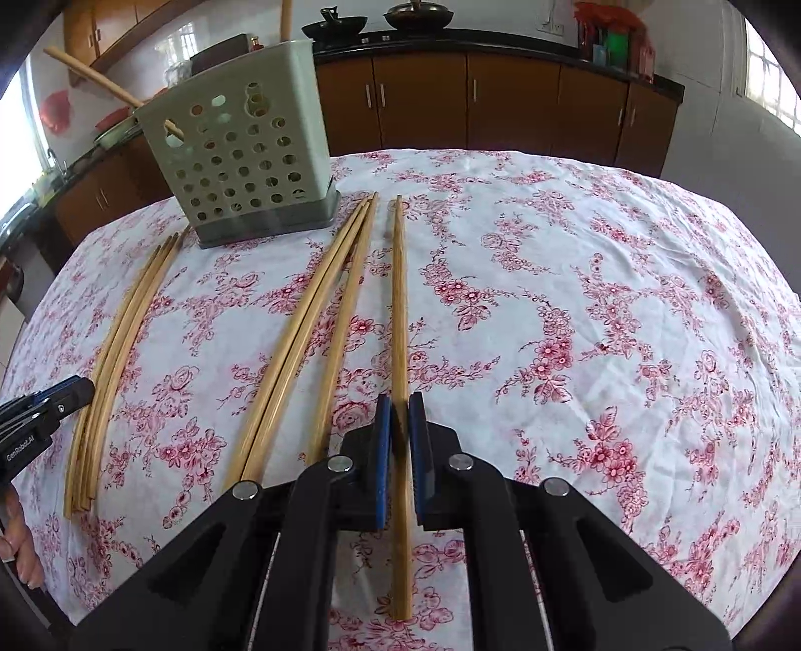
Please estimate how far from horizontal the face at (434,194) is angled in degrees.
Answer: 0
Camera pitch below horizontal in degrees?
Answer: 52
